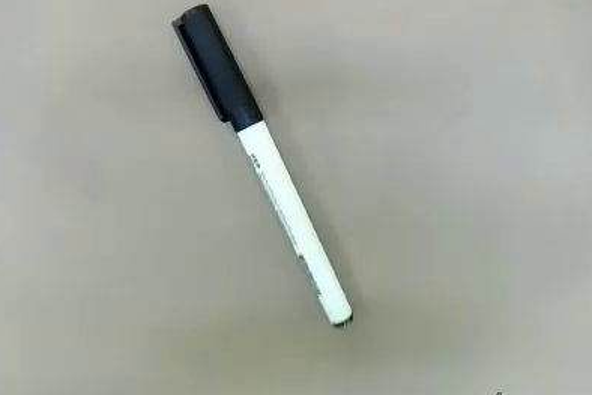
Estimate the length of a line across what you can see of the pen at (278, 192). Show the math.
Actual span ≈ 13.8 cm
Edges: (187, 10), (344, 323)
Span in the image = √((344 − 187)² + (323 − 10)²) = 350 px
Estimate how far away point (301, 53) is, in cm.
19.8
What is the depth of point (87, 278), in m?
0.23
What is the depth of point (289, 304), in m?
0.23
